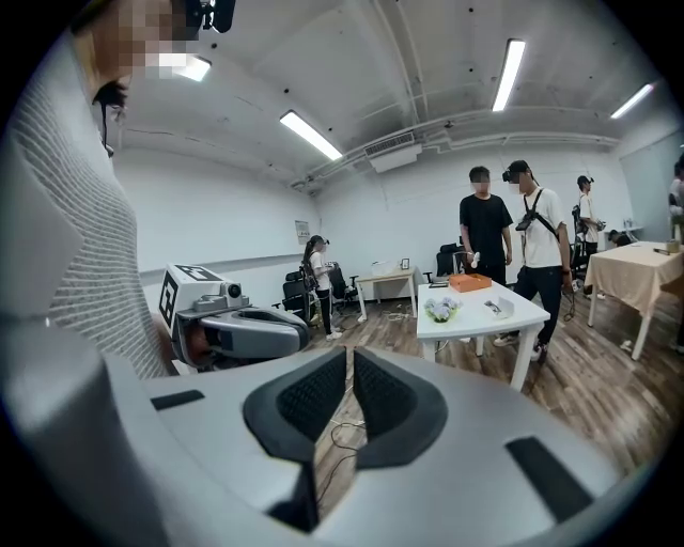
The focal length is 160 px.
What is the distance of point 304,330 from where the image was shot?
0.135 metres

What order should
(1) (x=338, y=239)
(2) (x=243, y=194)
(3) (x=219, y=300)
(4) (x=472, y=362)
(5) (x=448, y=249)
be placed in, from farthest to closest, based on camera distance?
(1) (x=338, y=239), (5) (x=448, y=249), (2) (x=243, y=194), (4) (x=472, y=362), (3) (x=219, y=300)

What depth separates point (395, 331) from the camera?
216.4cm

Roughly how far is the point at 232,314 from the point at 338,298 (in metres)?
3.421

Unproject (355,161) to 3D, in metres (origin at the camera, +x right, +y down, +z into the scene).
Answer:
(0.156, -2.154, 2.910)

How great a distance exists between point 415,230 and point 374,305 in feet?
6.180

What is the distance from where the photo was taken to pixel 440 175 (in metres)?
2.752

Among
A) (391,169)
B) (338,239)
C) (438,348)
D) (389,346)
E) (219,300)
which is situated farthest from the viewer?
(338,239)

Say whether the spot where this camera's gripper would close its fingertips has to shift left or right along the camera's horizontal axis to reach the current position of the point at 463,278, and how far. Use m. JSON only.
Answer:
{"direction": "right", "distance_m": 0.838}

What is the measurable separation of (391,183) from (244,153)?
2.900 meters

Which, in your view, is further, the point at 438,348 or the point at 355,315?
the point at 355,315

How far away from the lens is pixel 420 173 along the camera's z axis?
2925mm

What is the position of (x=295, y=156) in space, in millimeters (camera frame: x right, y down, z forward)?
(-1002, -2124, 2616)

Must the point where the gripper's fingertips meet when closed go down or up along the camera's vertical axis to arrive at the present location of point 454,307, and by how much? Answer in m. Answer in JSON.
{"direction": "down", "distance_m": 0.124}

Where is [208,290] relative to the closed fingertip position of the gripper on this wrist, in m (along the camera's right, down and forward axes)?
(-0.165, -0.024, 0.053)

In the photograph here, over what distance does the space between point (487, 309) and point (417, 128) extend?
10.509 feet

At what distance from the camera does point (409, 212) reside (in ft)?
10.356

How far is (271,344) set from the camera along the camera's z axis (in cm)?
12.2

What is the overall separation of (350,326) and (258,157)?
3.282 metres

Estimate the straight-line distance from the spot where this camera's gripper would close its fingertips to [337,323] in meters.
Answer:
3.038

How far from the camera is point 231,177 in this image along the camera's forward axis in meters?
2.061

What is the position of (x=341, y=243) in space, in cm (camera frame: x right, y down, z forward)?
(-15.6, -60.5, 395.9)

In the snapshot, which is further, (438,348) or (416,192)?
(416,192)

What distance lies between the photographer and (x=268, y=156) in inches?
91.51

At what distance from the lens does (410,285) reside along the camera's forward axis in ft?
7.924

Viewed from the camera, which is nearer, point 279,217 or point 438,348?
point 438,348

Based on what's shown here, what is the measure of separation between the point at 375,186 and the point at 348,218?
3.222ft
